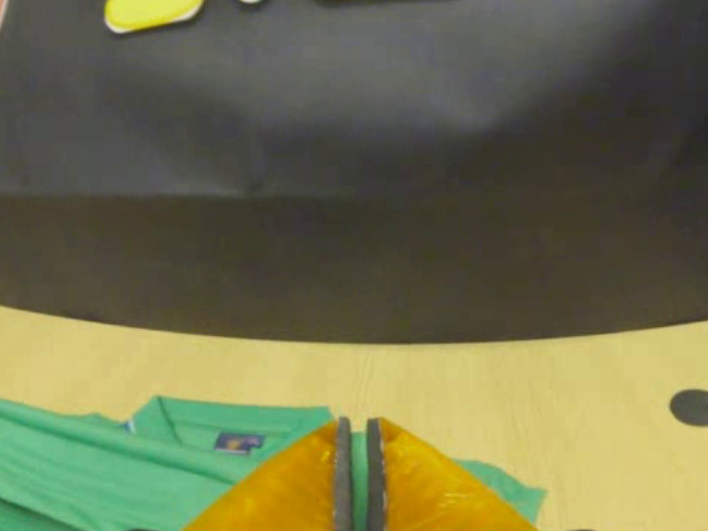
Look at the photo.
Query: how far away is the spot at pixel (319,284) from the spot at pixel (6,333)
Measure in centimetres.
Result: around 42.0 centimetres
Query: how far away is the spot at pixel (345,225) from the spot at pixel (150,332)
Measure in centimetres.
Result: around 28.0 centimetres
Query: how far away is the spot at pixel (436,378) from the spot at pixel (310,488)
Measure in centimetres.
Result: around 32.4 centimetres
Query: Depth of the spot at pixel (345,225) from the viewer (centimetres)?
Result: around 39.3 centimetres
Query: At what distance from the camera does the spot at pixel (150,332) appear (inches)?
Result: around 19.8 inches
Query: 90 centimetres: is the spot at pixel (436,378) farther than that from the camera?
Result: nope
